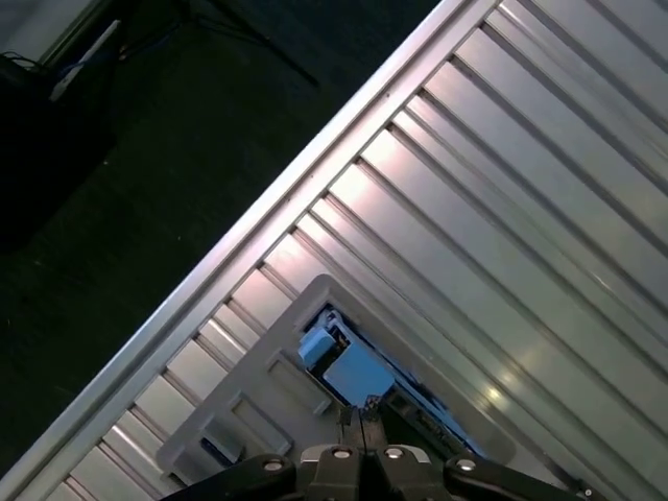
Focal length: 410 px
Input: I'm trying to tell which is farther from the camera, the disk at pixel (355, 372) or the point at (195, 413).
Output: the point at (195, 413)
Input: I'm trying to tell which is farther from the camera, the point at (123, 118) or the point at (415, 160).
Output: the point at (123, 118)
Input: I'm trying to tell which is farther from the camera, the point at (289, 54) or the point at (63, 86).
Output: the point at (289, 54)
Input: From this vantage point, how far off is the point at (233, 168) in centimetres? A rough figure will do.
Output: 115 cm
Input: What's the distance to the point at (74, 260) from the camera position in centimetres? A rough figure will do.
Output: 115 cm
